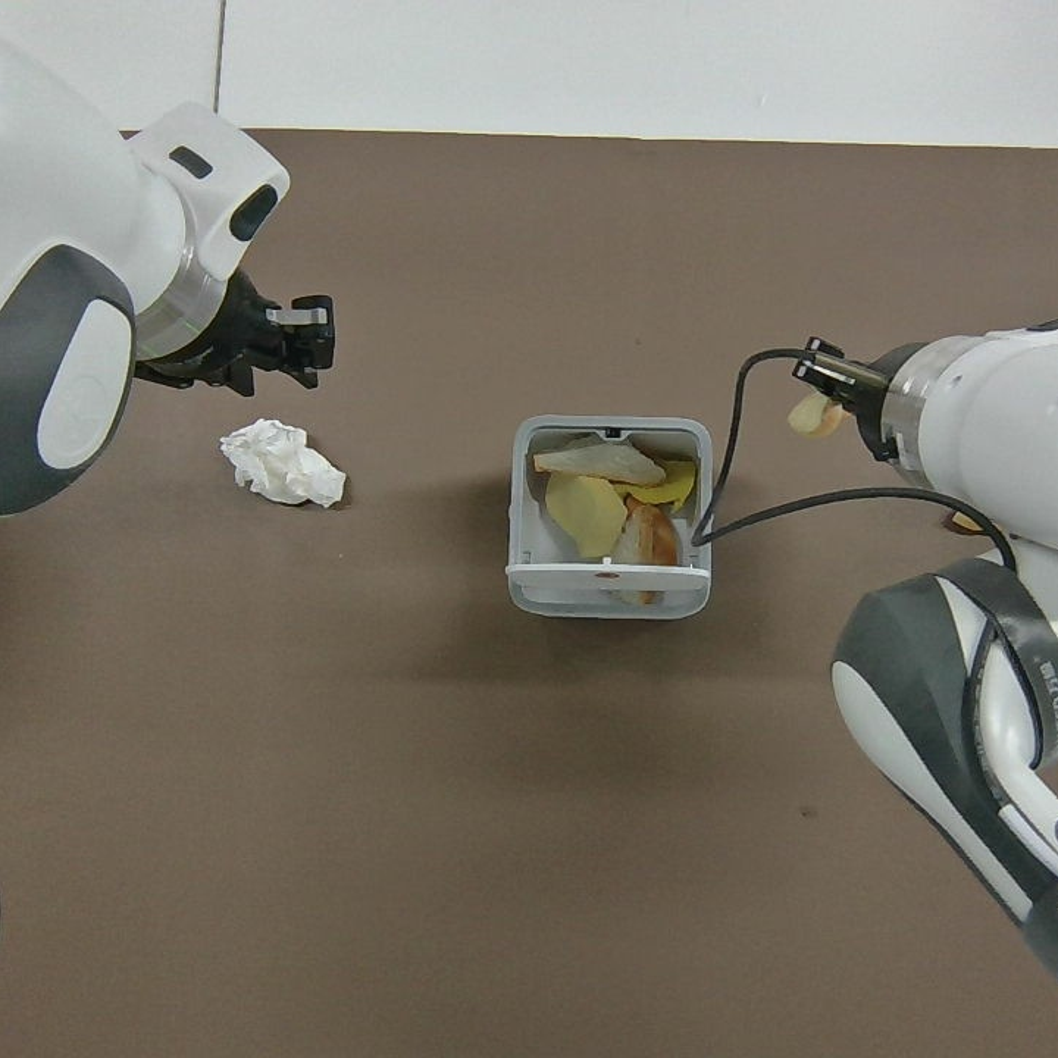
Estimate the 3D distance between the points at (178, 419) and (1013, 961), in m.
0.849
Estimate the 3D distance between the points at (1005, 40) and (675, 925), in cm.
86.5
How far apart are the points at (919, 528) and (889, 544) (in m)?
0.030
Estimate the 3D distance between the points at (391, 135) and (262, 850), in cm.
64.3
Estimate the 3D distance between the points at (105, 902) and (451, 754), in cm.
30.1
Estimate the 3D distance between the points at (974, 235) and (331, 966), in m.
0.848
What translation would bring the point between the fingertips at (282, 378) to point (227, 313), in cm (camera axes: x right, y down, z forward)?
2.8, -1.0, -16.5
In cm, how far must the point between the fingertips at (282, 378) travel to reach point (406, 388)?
19.7
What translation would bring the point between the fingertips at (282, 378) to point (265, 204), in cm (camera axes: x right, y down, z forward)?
5.8, -5.9, -19.2
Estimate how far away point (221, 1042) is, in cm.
81.7
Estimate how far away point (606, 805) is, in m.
0.850
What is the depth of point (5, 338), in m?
0.378
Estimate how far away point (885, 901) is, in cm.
84.4
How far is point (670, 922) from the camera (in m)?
0.839
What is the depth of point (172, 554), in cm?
86.3
